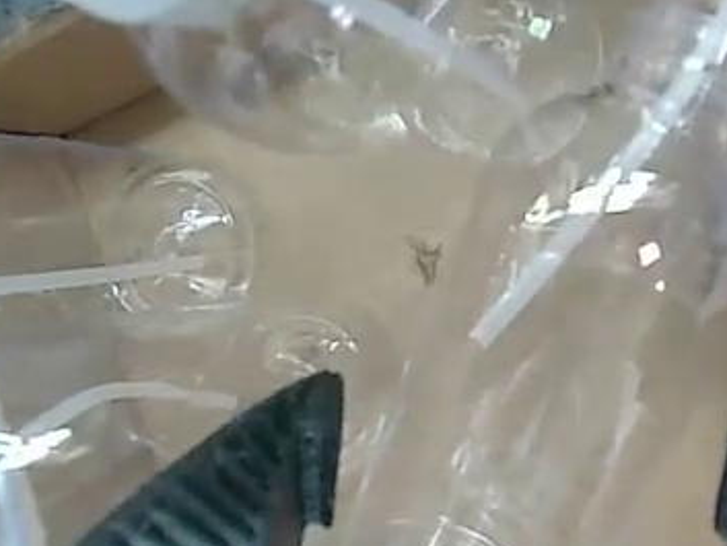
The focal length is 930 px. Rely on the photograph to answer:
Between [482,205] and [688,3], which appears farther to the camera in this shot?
[482,205]

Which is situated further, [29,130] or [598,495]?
[29,130]

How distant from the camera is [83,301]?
206 mm

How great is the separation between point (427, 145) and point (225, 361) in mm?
65

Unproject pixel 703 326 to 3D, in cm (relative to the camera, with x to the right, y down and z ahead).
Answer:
(6.0, 1.0, 16.2)

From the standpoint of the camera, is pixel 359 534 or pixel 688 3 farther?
pixel 359 534

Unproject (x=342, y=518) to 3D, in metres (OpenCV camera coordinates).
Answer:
(-0.004, 0.050, 0.193)

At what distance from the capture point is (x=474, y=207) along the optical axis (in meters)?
0.179

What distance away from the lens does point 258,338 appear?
200 mm

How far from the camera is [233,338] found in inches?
8.01

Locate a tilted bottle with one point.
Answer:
[629,252]

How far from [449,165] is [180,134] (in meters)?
0.063

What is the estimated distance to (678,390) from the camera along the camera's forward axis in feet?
0.541

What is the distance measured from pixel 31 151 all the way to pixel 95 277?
0.100 feet

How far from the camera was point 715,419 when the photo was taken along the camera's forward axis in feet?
0.533

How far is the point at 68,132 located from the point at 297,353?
0.246 ft

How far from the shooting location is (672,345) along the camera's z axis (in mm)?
165

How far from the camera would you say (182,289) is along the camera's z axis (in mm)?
209
